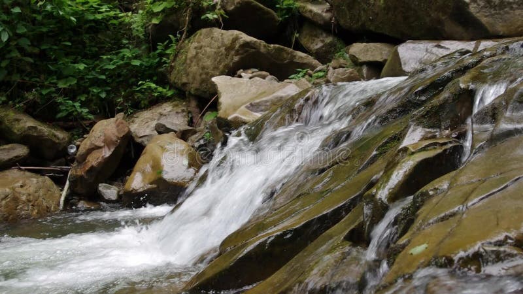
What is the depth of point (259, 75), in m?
7.863
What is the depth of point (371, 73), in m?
7.348
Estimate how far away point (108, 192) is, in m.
7.113
